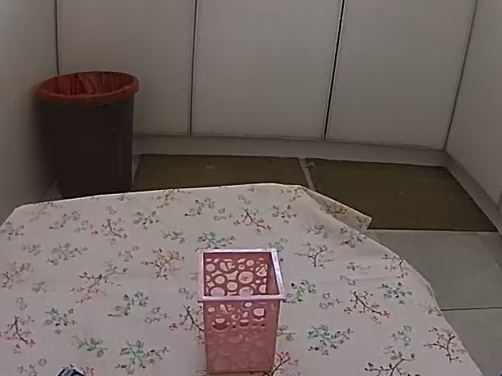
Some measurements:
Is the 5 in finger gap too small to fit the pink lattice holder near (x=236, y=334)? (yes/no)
no

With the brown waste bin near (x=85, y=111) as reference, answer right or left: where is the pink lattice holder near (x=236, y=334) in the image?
right

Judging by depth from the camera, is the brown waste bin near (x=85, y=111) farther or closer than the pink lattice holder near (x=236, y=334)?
farther

